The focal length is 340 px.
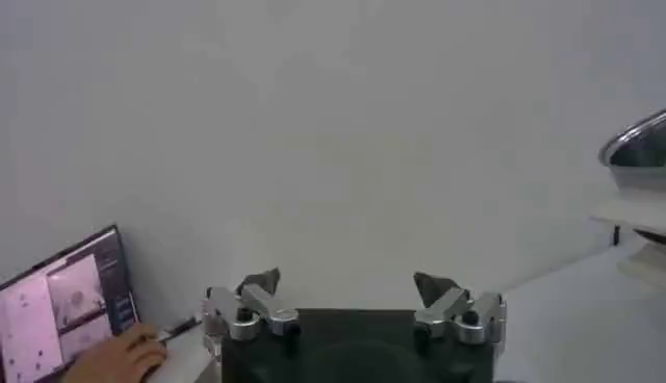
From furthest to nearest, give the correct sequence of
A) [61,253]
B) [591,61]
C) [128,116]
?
[61,253] > [128,116] > [591,61]

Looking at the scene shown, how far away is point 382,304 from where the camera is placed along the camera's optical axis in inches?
26.12

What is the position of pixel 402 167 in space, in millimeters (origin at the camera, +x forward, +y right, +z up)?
(605, 126, 44)

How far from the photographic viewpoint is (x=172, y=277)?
0.700 meters

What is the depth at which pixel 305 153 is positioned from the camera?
62.0cm

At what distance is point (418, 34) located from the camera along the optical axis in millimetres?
564

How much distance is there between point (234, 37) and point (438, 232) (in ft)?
1.637

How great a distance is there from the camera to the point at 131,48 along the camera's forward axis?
62.2 cm

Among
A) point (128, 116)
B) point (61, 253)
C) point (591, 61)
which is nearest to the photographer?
point (591, 61)

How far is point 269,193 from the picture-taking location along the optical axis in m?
0.641

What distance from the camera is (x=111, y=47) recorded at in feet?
2.054

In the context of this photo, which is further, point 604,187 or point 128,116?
point 128,116

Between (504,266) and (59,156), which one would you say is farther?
(59,156)

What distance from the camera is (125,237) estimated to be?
2.279ft

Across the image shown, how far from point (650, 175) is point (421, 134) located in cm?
34.4

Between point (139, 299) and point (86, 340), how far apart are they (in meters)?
0.115

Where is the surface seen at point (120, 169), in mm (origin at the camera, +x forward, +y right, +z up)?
(668, -412, 45)

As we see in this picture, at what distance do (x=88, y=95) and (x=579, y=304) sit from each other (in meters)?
0.905

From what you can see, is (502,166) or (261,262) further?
(261,262)

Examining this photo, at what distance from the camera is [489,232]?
0.610m

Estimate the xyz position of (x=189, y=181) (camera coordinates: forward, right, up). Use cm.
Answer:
(65.5, -26.9, 2.0)

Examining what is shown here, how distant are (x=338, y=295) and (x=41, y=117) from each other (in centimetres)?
68.0

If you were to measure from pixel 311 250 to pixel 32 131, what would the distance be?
1.976 ft
